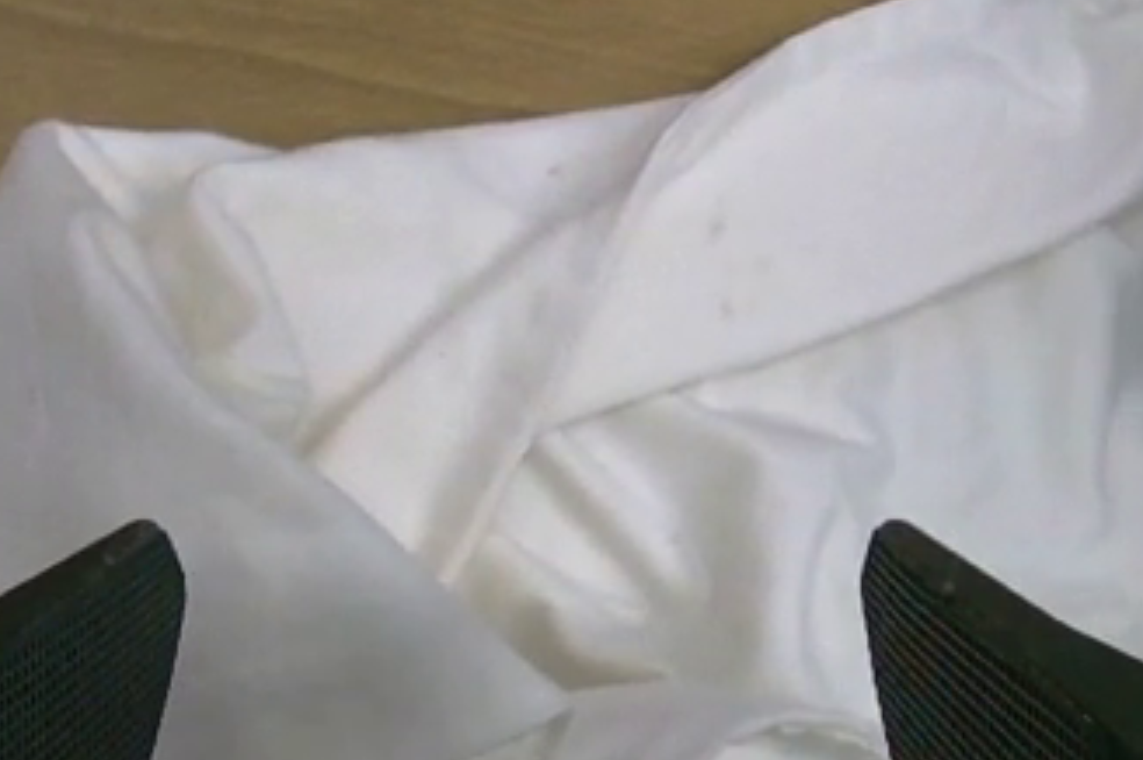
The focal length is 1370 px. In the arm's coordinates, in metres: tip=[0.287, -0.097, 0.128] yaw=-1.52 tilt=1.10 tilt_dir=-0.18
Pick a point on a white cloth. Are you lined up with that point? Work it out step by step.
White cloth: at (517, 430)
Where the gripper would land if it went straight down: (416, 571)
Offset right in the picture ≈ 0.038 m
Offset up in the picture ≈ 0.029 m
Picture right, in the arm's axes = (cos(yaw), sin(yaw)) = (cos(-1.52), sin(-1.52)) = (0.051, -0.999)
Picture up, in the arm's axes = (-sin(yaw), cos(yaw)) = (0.999, 0.051)
Move = offset right · picture right + offset up · picture up = 0.038 · (0.051, -0.999) + 0.029 · (0.999, 0.051) = (0.031, -0.036) m
Target = tip + move = (0.287, -0.097) + (0.031, -0.036) = (0.318, -0.133) m
Distance to move = √(0.031² + (-0.036)²) = 0.048 m
Lined up (within 0.02 m)? 0.048 ≥ 0.02, so no
